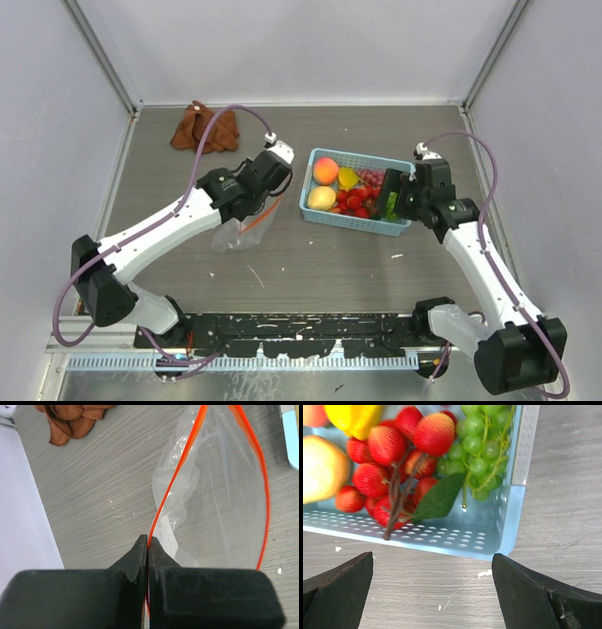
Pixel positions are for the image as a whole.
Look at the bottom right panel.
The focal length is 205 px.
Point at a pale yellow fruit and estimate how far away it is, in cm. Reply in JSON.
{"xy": [312, 470], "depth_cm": 23.0}
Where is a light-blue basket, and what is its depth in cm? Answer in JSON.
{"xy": [443, 538], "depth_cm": 21.1}
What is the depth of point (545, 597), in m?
0.08
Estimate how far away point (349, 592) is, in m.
0.11
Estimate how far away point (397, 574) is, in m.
0.31
